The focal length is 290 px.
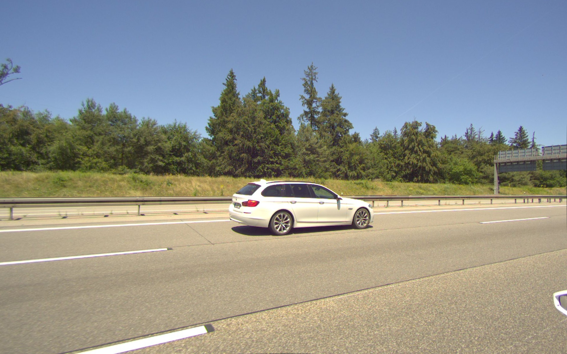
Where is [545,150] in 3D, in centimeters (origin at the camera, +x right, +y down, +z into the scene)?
(5109, -541, 5712)

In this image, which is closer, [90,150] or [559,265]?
[559,265]

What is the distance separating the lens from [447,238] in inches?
305

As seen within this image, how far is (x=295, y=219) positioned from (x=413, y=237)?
326cm

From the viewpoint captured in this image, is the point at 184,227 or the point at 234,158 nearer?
the point at 184,227

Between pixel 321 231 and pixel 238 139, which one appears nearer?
pixel 321 231

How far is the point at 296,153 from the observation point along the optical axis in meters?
64.5

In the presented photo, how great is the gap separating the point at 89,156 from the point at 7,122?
10803 mm

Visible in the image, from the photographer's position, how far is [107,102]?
48335 mm

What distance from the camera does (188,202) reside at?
6.91 meters

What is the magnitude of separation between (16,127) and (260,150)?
3499 cm

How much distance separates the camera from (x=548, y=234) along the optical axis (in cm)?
880

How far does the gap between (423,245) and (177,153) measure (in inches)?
2365

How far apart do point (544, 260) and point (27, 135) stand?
5488cm

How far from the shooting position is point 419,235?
8.10m

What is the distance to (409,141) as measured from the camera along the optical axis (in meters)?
76.4

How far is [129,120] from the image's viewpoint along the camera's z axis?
50075mm

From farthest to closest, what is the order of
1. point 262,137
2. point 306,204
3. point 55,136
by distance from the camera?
point 262,137 → point 55,136 → point 306,204

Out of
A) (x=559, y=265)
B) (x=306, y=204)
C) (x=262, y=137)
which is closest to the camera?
(x=559, y=265)

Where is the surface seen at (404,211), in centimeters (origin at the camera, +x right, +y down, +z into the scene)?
(588, 156, 1442)

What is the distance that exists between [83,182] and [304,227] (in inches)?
1182

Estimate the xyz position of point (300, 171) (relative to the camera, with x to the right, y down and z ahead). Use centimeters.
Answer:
(265, -128, 5356)

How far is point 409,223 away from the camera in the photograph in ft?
34.5
